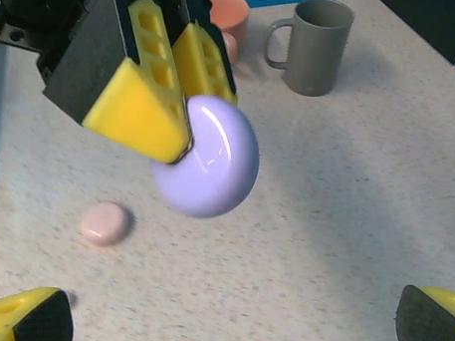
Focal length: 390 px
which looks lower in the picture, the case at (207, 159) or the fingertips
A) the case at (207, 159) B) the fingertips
B
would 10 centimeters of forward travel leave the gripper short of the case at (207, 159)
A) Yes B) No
B
